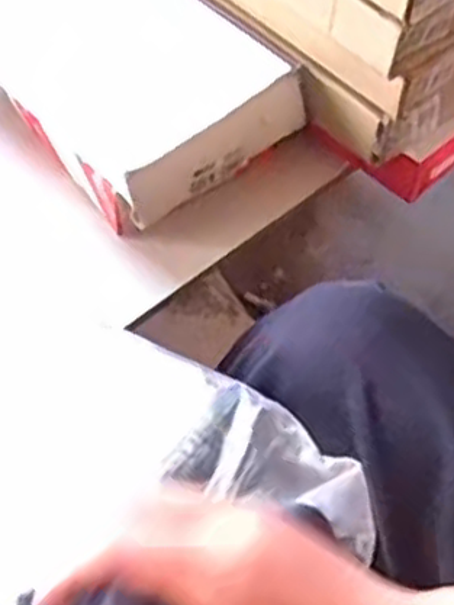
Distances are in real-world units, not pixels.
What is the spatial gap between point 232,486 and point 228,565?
0.354 feet

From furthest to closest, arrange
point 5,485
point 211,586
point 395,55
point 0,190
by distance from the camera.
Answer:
point 0,190 > point 395,55 > point 5,485 > point 211,586

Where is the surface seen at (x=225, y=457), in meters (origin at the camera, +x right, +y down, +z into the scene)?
(-0.001, 0.075, 0.424)

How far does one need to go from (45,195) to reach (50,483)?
10.20 inches

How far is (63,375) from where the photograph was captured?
0.480 metres

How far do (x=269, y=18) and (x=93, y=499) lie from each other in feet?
1.154

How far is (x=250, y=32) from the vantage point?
619 millimetres

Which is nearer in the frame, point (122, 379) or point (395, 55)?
point (122, 379)

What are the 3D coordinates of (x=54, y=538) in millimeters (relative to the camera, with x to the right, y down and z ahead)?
(-79, 107, 394)

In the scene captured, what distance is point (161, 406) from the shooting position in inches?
17.78

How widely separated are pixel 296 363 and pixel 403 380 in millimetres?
58

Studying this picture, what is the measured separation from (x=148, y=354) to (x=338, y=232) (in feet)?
2.411

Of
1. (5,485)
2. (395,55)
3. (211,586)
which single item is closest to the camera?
(211,586)

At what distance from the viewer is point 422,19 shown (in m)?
0.519

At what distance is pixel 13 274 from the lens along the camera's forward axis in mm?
557

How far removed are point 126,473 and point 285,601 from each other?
14.0 cm

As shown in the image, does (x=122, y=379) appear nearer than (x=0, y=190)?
Yes

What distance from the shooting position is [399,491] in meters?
0.454

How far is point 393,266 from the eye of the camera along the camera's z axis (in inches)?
47.01

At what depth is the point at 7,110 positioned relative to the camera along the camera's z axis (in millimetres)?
673

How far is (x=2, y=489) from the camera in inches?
16.71

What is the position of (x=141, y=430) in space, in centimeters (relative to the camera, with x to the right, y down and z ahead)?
(-4.3, 6.4, 44.4)

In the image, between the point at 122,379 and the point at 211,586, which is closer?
the point at 211,586
